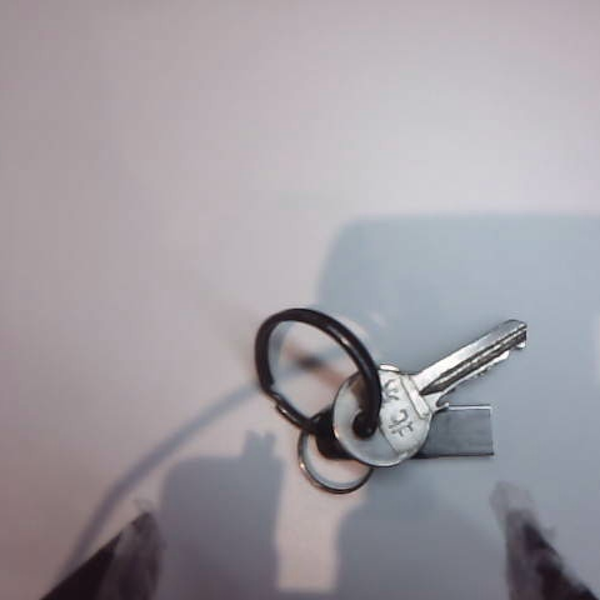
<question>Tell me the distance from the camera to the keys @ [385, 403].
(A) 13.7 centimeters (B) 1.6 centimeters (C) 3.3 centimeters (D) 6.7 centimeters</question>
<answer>A</answer>
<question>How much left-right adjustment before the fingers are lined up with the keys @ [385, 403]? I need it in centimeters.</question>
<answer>right 0.8 centimeters</answer>
